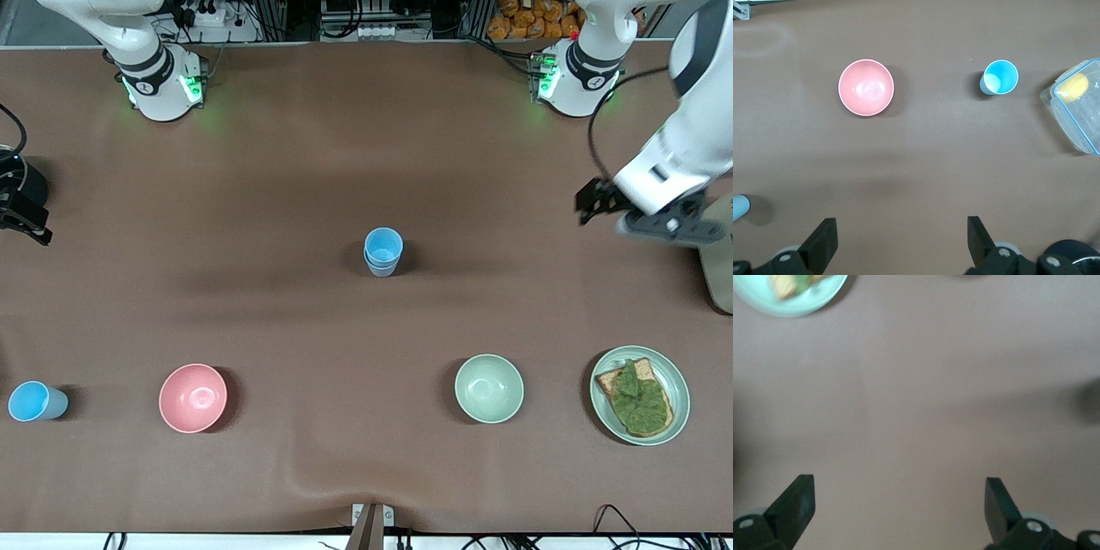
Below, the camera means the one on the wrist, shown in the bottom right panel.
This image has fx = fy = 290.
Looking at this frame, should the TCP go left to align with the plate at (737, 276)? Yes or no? yes
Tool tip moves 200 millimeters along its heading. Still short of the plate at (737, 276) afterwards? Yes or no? yes
